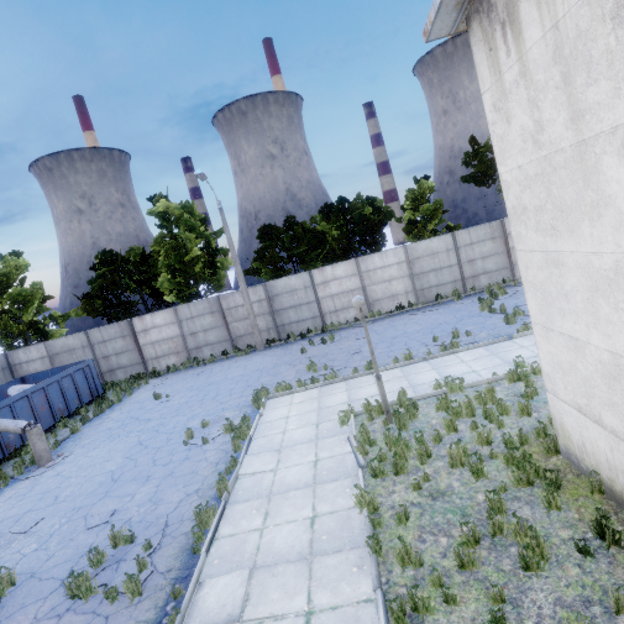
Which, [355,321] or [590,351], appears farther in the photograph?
[355,321]

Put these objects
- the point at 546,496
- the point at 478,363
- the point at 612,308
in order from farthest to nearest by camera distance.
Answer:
1. the point at 478,363
2. the point at 546,496
3. the point at 612,308

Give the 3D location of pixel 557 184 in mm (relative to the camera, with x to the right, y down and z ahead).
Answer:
(3330, -1735, 5271)

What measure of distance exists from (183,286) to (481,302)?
17258 millimetres

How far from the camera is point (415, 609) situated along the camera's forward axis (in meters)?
5.37

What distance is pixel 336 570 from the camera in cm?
642

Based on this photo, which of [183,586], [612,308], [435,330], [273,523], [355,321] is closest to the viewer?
[612,308]

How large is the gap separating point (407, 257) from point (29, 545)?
806 inches

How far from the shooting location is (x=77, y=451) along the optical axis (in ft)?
49.1

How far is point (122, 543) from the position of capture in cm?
856

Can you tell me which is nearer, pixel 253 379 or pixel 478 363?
pixel 478 363

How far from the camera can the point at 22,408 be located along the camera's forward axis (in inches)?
677

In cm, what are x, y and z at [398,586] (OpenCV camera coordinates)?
(123, 388, 585)

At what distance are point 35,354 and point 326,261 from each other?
19.8 metres

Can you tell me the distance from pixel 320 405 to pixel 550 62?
10595 mm

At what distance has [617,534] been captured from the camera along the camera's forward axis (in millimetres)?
5692

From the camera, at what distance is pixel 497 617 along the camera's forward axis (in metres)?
4.88

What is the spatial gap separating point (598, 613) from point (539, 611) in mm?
620

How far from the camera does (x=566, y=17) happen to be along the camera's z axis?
4238 millimetres

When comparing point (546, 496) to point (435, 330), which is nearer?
point (546, 496)

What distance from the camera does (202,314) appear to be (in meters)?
24.5

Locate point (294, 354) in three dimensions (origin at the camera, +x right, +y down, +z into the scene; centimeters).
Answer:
(-89, 211, 2050)

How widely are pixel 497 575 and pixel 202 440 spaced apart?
9.08m
